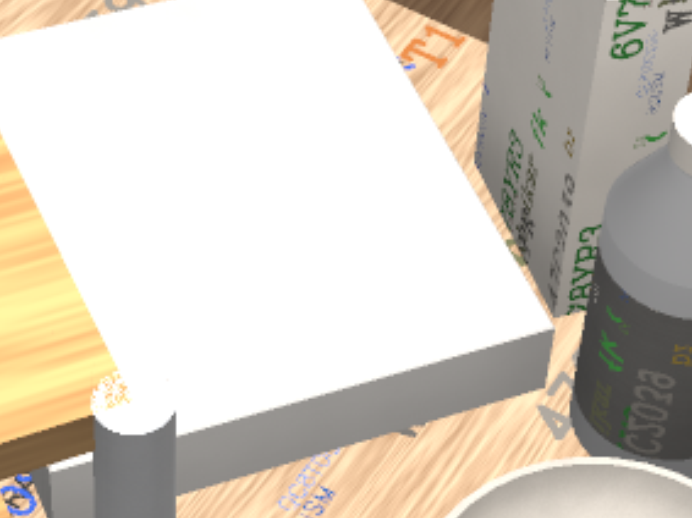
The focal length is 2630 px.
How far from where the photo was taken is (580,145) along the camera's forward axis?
92.0cm

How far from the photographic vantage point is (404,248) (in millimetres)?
961

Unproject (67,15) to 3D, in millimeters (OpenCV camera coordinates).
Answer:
(-114, -100, 1086)

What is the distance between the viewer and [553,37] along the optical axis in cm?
92.2

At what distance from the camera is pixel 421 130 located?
1002 millimetres

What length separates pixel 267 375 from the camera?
3.014 feet

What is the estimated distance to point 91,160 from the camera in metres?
0.98

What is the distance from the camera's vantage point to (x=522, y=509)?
902 millimetres

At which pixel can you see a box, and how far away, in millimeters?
(262,226), 965 millimeters

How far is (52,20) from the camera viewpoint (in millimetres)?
1084
